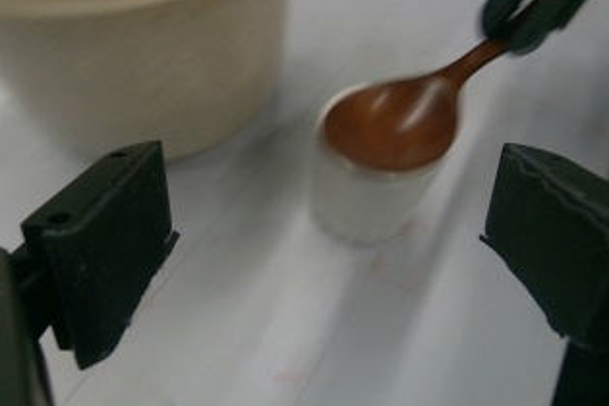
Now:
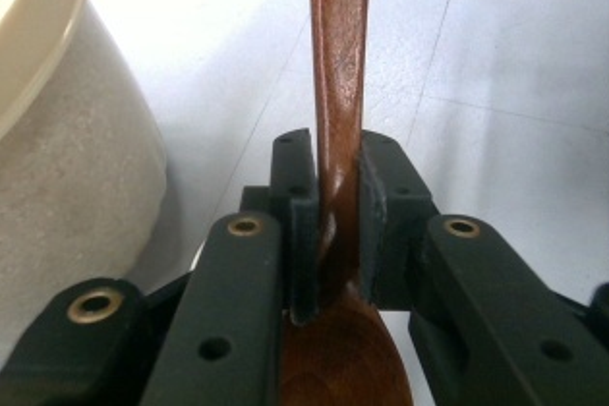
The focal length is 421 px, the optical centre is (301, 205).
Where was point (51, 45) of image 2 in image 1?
out of view
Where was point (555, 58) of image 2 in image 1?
[587, 78]
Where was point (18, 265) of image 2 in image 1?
[204, 69]
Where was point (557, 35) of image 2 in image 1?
[592, 62]
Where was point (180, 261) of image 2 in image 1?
[271, 139]
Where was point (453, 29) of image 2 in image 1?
hidden
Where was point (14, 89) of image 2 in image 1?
out of view
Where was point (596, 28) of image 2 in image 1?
out of view
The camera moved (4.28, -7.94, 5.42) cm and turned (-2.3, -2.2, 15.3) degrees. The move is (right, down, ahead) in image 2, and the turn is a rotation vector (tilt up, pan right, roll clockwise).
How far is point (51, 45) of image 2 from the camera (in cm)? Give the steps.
In image 1: out of view, so can't triangulate
Depth ≈ 11.1 cm
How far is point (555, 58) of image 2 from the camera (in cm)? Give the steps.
In image 1: (587, 78)
Lens distortion: small
With the camera's turn undone = (587, 78) rotated by (2.3, 2.2, -15.3) degrees = (568, -21)
Shift in y = -21 - 58 = -79 px
Pixels from centre = -21 - 205 = -226 px
Depth = (focal length * move down - pixels from centre * move ahead) / shift = (421 * (-7.94) - (-226) * 5.42) / (-79) = (-3342.74 - (-1224.92)) / (-79) = -2117.82 / (-79) = 26.8 cm
